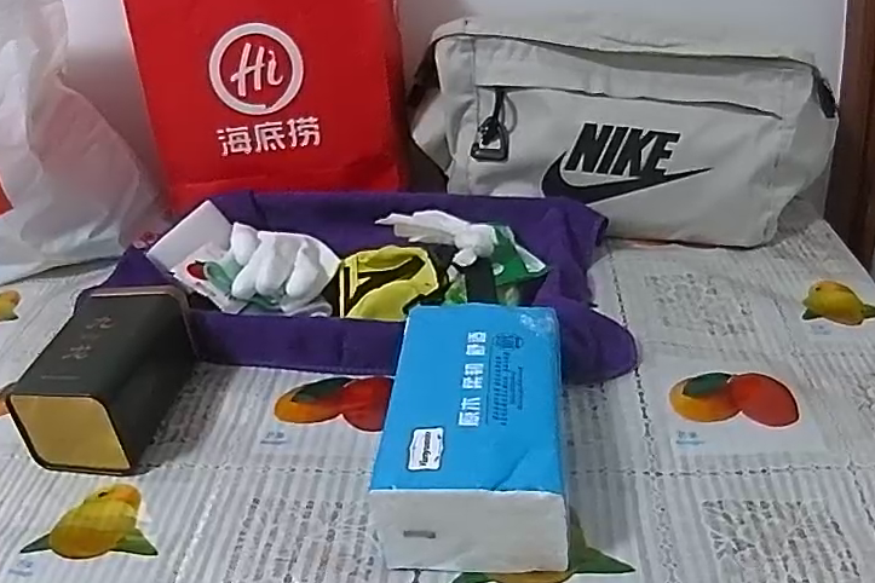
> I'm curious how wide the blue tissue pack is. (in centimeters) A rough figure will do.
9
> Please report the distance between the lens and the blue tissue pack. (in centimeters) A rough figure will do.
35
